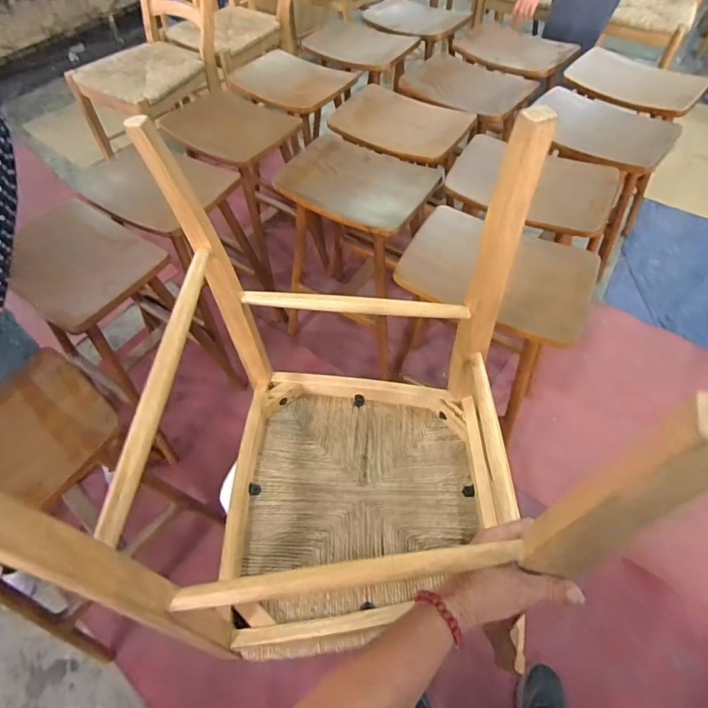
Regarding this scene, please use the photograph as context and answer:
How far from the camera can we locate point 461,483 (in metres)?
0.820

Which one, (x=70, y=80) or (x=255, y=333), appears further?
(x=70, y=80)

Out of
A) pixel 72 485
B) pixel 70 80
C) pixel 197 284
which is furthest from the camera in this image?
pixel 70 80

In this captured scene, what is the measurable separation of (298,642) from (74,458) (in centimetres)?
45.8

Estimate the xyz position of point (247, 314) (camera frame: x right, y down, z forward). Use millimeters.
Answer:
(-179, -70, 762)

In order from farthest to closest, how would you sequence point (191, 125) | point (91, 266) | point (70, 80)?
1. point (70, 80)
2. point (191, 125)
3. point (91, 266)

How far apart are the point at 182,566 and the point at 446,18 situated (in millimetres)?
2131

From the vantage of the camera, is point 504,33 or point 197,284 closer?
point 197,284

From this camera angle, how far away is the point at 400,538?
78.0 centimetres

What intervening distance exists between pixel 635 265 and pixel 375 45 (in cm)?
134.0

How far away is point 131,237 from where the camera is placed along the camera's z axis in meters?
1.153

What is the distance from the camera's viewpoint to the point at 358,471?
850 millimetres

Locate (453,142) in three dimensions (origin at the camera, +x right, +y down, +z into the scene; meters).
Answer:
(0.282, -0.611, 1.261)

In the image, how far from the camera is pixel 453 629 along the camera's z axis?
0.472 meters

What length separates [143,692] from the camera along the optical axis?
1.178 meters

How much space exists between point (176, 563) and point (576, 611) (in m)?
1.119

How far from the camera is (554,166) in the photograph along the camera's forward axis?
4.233 ft

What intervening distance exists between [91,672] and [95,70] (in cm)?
203.6

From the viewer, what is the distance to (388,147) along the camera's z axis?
1.257 m

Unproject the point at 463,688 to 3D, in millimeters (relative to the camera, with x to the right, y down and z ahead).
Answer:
(251, 758, 1162)

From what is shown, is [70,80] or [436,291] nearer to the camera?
[436,291]

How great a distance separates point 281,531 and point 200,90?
1.844 m

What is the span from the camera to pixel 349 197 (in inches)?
47.28
